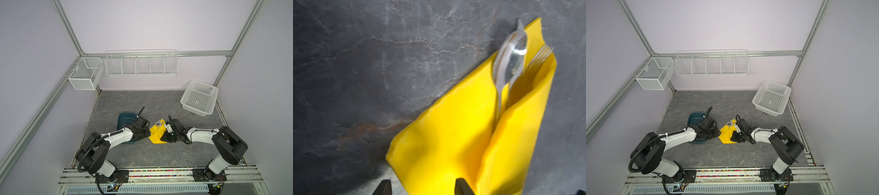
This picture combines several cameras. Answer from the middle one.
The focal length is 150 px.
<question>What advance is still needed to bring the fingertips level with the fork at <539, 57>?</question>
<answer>9.3 cm</answer>
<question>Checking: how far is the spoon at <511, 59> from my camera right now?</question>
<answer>12.9 cm</answer>
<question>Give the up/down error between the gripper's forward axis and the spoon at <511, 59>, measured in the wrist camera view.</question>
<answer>Up 6.3 cm</answer>
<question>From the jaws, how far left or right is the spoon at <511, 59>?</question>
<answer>Right 8.2 cm</answer>
